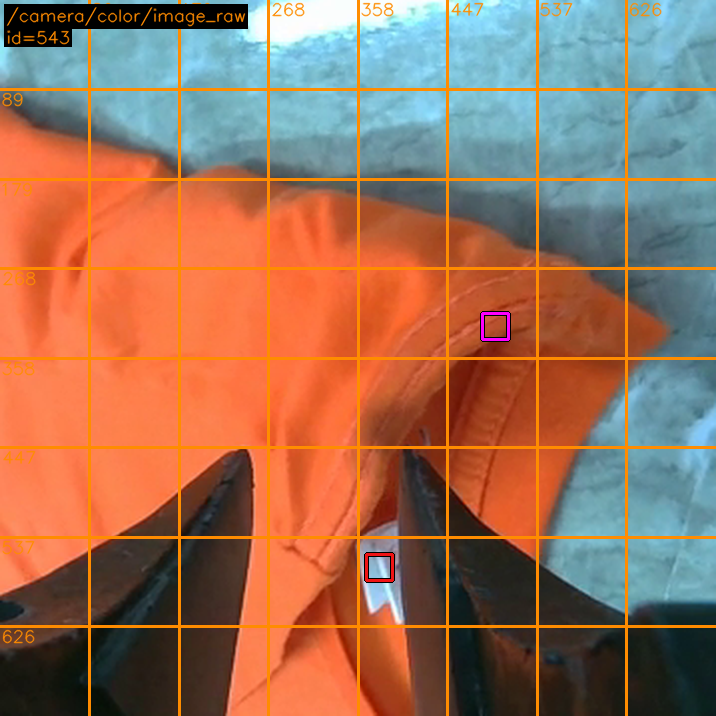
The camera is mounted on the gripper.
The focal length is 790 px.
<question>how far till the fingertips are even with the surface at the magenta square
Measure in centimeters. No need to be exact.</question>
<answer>approximately 1cm</answer>
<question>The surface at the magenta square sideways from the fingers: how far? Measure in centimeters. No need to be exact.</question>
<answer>3cm right</answer>
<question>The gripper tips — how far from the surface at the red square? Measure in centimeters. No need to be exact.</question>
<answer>approximately 6cm</answer>
